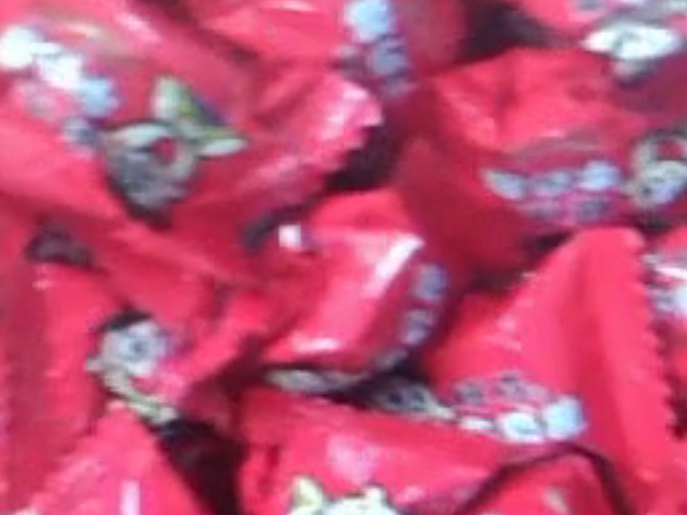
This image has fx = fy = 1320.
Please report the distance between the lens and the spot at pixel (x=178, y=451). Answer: ~15.2 cm
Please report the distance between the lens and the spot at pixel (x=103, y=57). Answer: ~12.2 cm
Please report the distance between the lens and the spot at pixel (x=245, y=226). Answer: ~14.0 cm
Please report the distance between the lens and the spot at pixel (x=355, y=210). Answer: ~13.7 cm
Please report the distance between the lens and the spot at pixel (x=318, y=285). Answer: ~13.9 cm
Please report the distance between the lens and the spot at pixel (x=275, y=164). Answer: ~13.3 cm
